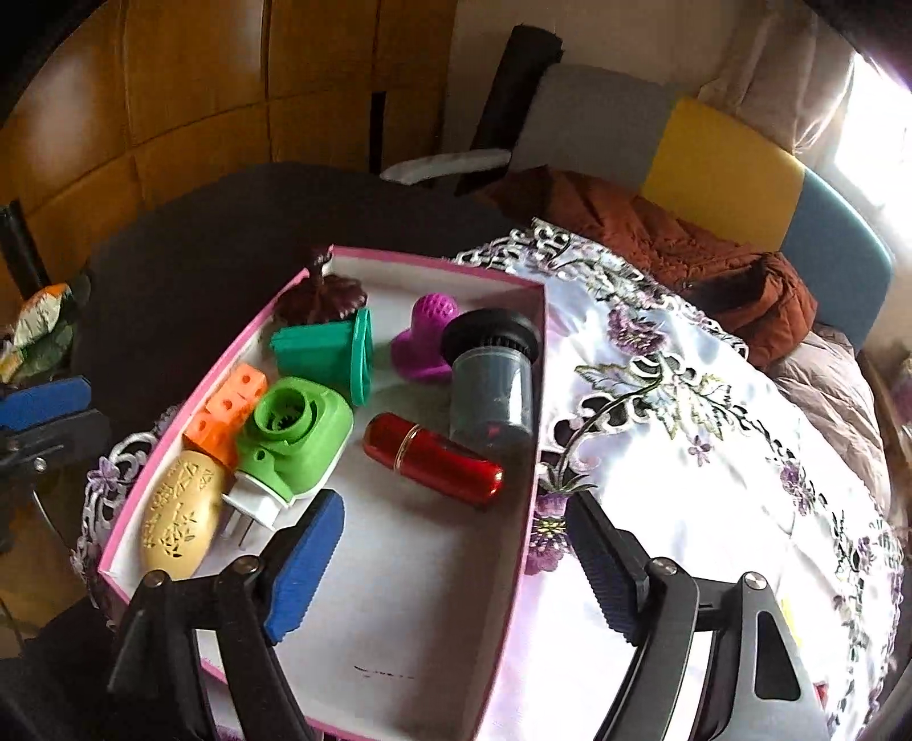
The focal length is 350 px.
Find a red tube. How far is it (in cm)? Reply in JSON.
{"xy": [434, 459], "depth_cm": 15.8}
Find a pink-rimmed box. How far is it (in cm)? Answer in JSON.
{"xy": [530, 399], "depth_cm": 17.3}
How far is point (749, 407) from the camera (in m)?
0.252
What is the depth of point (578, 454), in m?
0.200
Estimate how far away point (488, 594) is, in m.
0.142
